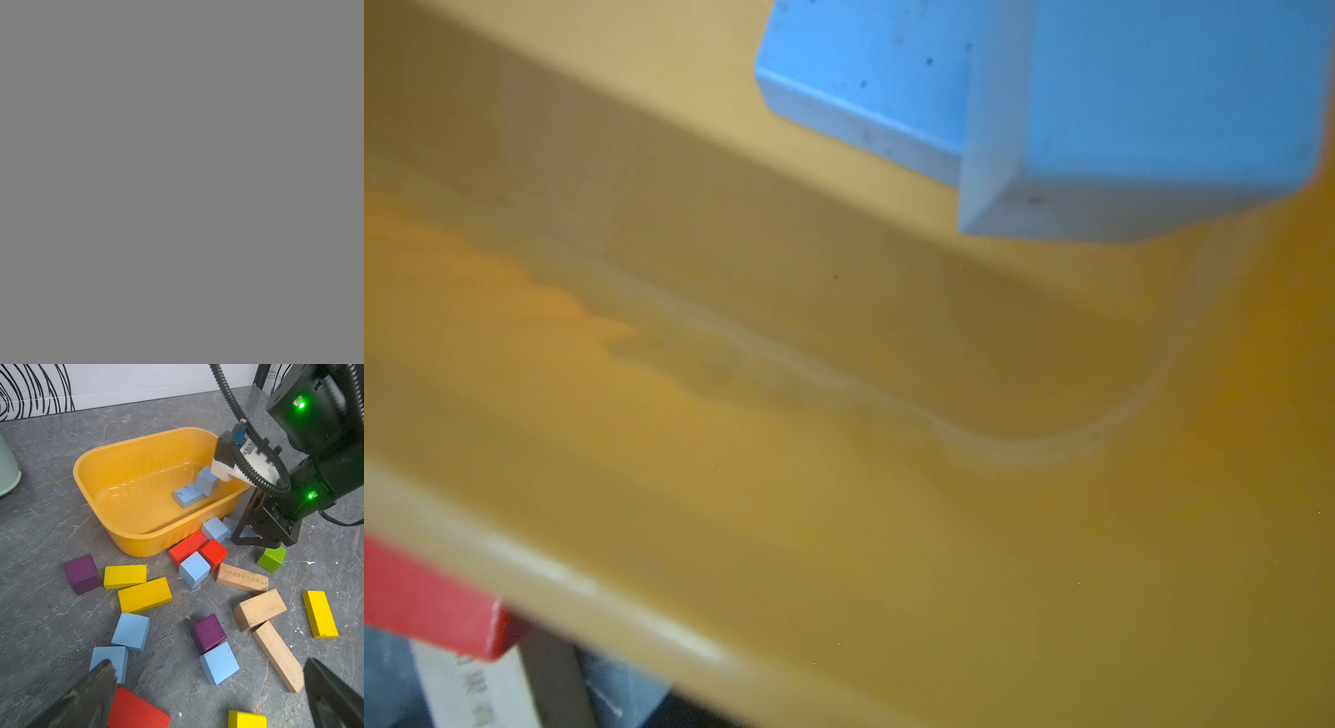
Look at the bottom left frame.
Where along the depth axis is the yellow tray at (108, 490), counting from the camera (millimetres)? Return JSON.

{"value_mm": 328}

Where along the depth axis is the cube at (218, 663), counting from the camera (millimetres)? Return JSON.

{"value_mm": 214}

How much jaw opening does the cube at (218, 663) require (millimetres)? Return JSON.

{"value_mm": 35}

